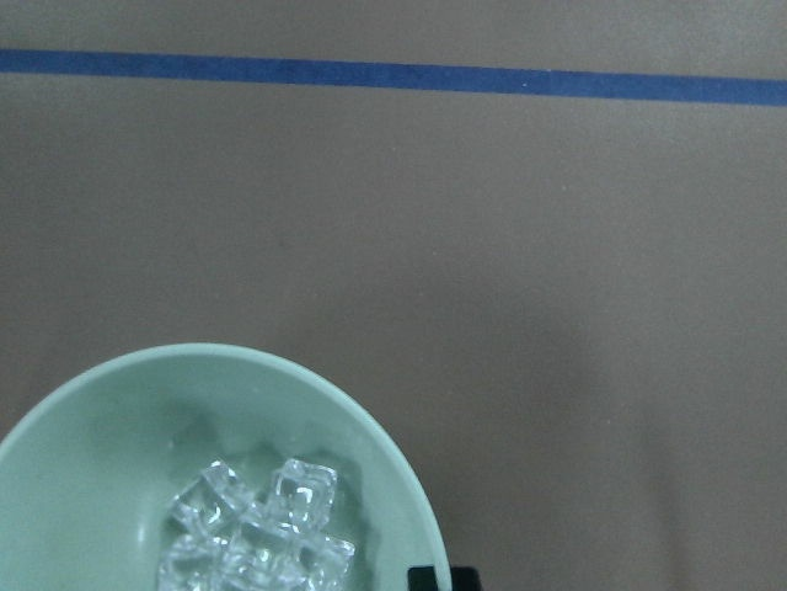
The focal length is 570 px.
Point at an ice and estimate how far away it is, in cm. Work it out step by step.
Position in the image: (301, 493)
Opposite edges: (293, 526), (309, 464)
Apparent size = sqrt((309 - 293)**2 + (526 - 464)**2) = 64 px
Physical size ~ 2.1 cm
Depth = focal length * physical size / apparent size = 570 * 2.1 / 64 = 18.7 cm
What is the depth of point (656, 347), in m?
0.195
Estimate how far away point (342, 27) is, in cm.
22.0
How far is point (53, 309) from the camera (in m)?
0.215
